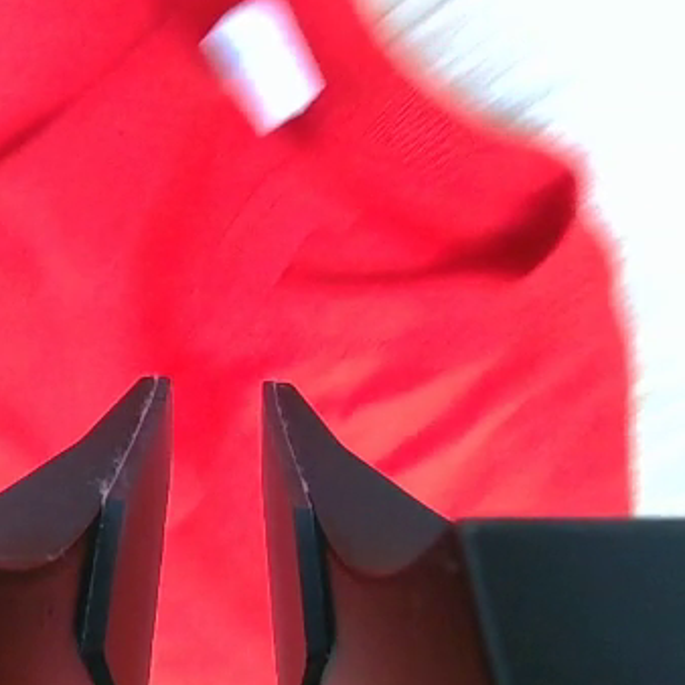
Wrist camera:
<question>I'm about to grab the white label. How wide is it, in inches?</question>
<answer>0.8 inches</answer>
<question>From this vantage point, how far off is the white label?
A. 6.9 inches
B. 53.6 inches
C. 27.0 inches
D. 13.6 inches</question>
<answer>A</answer>
